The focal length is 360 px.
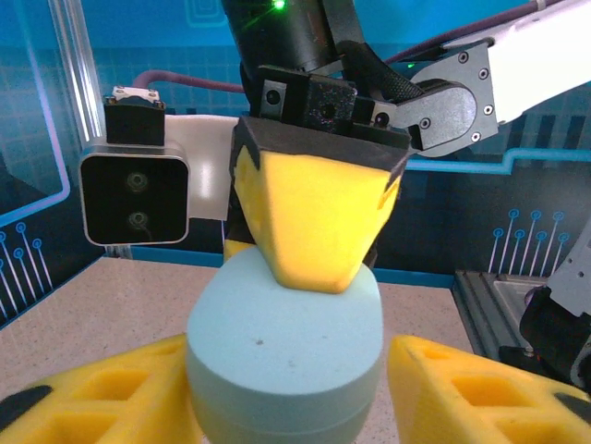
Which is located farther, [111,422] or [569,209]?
[569,209]

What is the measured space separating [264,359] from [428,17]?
635 millimetres

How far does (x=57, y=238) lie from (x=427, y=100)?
0.710m

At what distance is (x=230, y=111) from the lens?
2.173 ft

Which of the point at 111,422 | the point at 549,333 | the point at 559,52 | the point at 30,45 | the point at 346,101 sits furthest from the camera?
the point at 30,45

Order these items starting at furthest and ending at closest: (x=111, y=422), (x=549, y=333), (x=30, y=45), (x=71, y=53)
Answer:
1. (x=71, y=53)
2. (x=30, y=45)
3. (x=549, y=333)
4. (x=111, y=422)

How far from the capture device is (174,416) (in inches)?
2.60

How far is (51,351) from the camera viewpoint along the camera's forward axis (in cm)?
50.4

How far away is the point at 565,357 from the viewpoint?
336 millimetres

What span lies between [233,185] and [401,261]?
2.018 ft

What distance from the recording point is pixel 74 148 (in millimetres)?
692

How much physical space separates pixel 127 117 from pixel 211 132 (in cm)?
3.5

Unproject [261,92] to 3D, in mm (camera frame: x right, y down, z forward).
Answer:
(-14, -52, 144)

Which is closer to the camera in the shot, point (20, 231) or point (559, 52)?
point (559, 52)

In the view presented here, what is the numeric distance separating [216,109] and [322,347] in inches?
26.08

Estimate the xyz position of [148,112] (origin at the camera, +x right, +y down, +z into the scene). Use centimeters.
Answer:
(-6.0, -4.4, 14.5)

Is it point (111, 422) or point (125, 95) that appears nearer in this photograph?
point (111, 422)

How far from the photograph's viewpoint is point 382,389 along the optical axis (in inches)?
17.35

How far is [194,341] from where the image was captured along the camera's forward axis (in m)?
0.063

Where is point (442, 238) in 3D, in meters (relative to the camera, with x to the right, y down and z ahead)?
(0.278, 0.032, 0.675)

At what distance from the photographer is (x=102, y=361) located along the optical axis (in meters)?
0.070

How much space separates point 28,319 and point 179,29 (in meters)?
0.545

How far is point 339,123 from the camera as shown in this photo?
140mm
